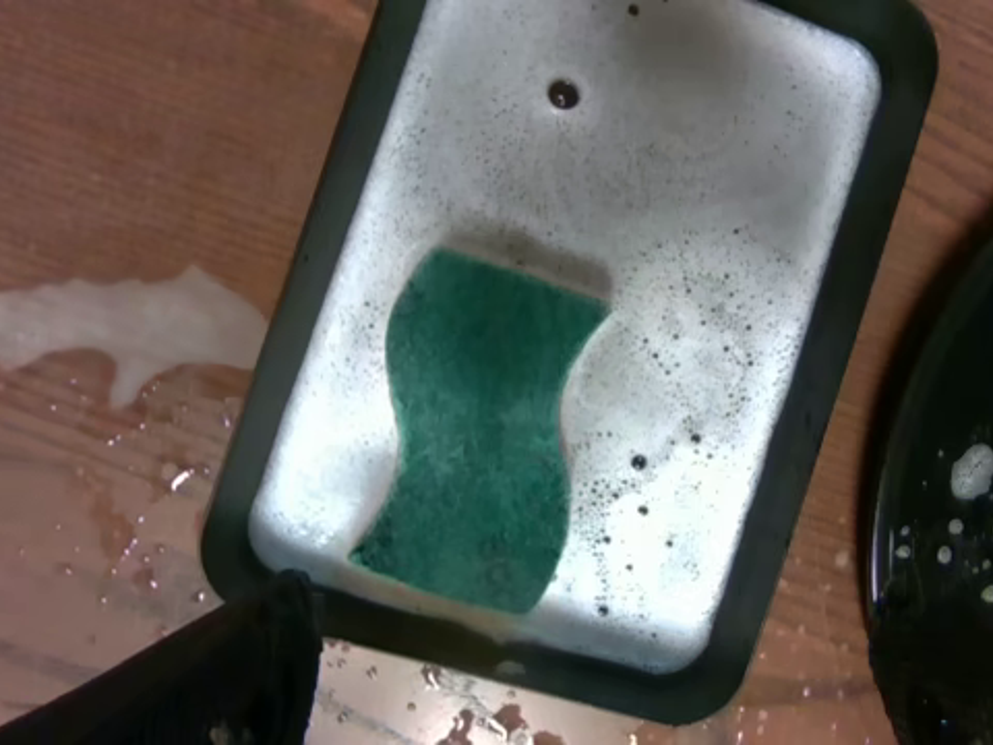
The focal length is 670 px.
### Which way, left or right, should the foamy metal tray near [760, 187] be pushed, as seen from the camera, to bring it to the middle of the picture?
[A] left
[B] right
[A] left

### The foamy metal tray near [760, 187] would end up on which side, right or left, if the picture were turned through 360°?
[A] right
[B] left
[A] right

